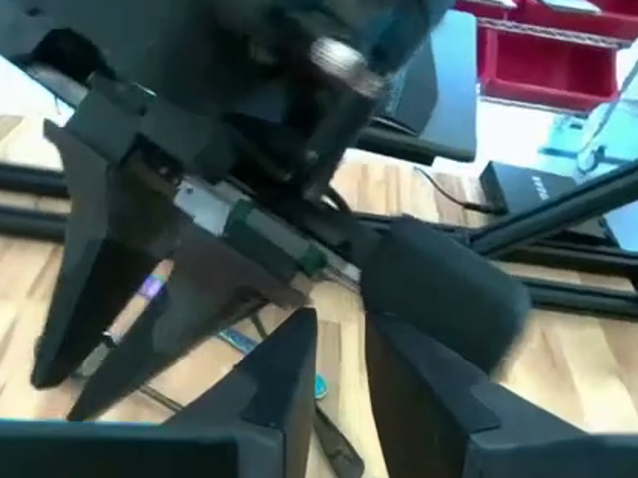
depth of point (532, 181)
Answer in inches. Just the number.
20.9

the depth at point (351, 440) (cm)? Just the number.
33.9

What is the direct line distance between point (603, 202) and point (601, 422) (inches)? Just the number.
6.5

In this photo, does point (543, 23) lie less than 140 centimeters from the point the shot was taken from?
no

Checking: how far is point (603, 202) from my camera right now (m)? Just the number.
0.361

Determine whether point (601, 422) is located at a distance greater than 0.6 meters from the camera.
no

